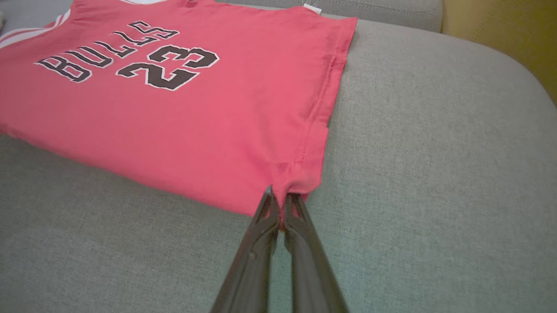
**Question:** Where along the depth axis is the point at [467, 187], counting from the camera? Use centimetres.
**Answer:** 18.5 cm

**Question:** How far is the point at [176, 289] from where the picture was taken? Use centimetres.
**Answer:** 15.7 cm

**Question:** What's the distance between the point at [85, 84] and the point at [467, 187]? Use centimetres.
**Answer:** 37.6 cm

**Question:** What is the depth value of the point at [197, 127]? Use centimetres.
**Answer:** 18.4 cm

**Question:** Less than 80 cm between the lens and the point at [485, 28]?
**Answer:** yes

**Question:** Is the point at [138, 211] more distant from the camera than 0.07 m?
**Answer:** yes

